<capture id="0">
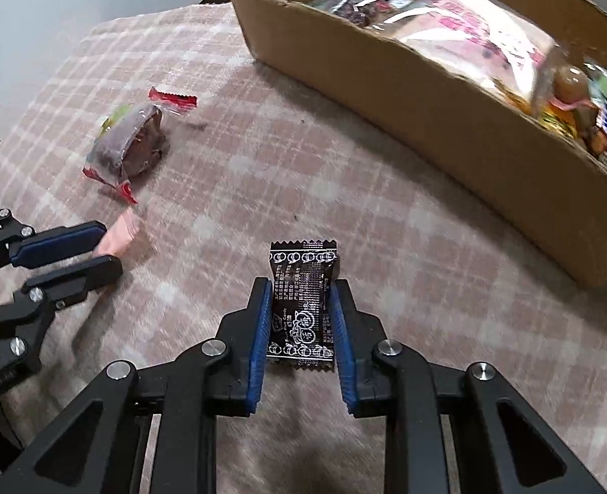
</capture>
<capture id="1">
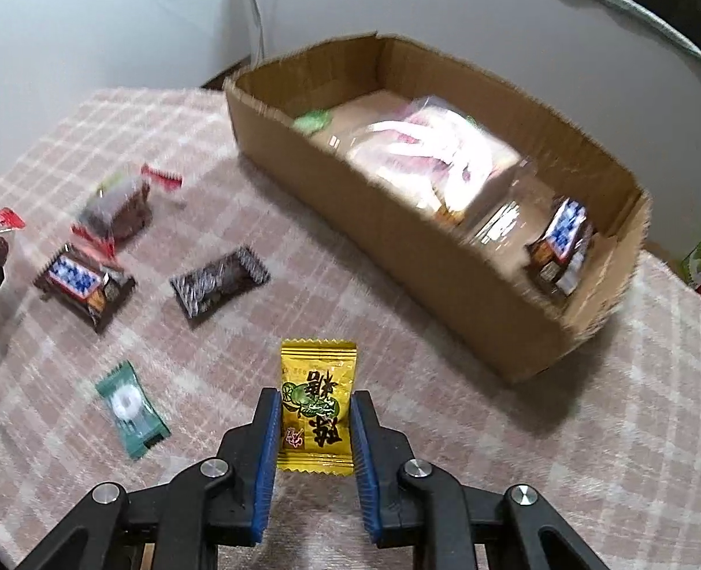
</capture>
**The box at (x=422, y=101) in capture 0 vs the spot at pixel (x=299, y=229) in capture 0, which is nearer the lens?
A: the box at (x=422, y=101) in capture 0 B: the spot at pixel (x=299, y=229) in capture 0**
A

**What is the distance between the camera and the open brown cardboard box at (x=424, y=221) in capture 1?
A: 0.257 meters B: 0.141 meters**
B

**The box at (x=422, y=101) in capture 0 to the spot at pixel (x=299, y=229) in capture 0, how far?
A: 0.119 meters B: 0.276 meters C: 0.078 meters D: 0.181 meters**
C

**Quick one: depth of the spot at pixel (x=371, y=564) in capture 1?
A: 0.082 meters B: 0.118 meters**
B

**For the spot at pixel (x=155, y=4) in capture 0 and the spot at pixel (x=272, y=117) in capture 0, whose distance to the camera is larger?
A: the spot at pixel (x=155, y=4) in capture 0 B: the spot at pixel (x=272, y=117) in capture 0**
A

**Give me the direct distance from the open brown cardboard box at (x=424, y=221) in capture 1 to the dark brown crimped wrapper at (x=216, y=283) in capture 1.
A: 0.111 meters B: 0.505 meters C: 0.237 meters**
A

